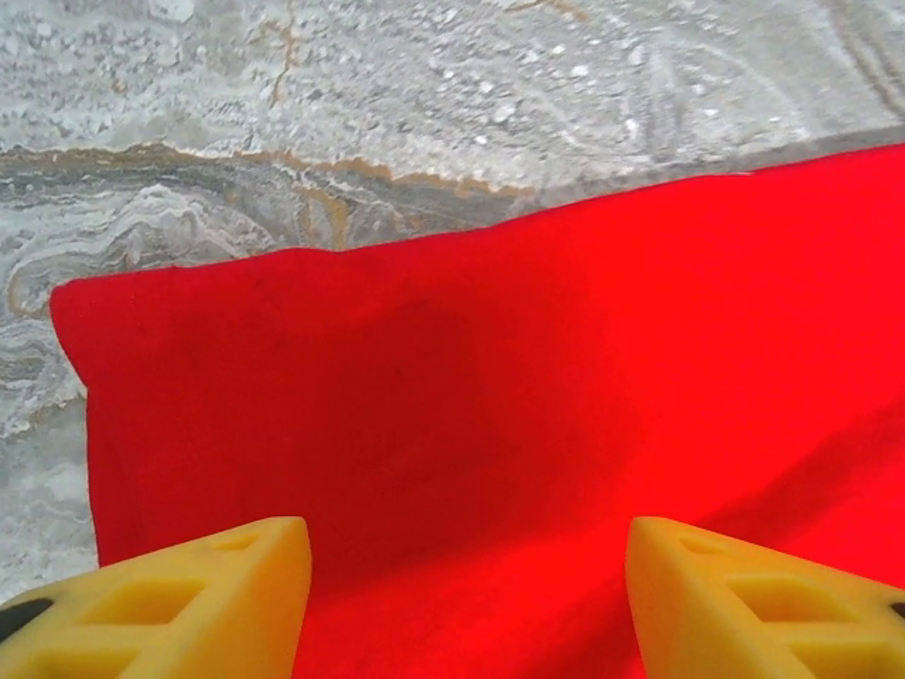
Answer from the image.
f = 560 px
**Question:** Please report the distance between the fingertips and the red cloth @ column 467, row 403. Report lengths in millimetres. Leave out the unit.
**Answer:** 42

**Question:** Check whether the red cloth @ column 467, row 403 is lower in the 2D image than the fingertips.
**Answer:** no

